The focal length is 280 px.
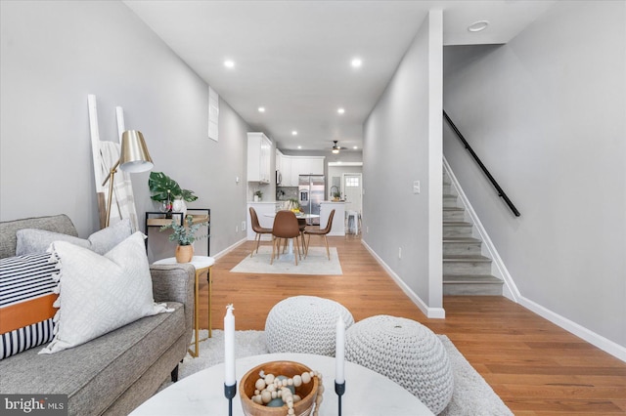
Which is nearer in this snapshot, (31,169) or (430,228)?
(31,169)

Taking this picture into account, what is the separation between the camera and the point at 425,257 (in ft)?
8.50

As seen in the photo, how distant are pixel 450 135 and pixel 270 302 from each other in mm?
3597

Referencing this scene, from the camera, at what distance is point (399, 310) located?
2650 millimetres

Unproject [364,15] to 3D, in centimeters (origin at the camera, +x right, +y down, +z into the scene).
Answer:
(48, -181, 263)

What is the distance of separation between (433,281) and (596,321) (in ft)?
3.58

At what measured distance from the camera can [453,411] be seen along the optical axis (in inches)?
53.4

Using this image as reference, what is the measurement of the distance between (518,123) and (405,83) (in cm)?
125

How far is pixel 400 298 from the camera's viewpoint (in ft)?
9.74

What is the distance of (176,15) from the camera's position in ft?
8.55

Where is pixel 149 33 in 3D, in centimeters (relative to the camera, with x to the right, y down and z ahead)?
(-164, -174, 281)

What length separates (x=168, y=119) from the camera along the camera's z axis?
3.15 m

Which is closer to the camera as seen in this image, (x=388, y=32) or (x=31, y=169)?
(x=31, y=169)

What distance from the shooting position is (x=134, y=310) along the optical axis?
1218mm

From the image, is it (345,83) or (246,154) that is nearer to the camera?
(345,83)

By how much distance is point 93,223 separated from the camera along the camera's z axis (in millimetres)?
2146

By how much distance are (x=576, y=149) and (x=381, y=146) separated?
2.55m

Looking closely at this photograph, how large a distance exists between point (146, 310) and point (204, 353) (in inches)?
29.4

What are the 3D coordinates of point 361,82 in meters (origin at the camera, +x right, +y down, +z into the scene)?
(0.72, -1.86, 4.17)

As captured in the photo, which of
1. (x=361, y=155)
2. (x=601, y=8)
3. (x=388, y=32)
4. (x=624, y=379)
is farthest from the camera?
(x=361, y=155)

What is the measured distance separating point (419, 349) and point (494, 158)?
2813mm

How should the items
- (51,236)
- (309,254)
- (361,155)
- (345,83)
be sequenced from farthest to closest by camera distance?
(361,155) → (309,254) → (345,83) → (51,236)

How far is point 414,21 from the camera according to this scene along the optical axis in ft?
8.93
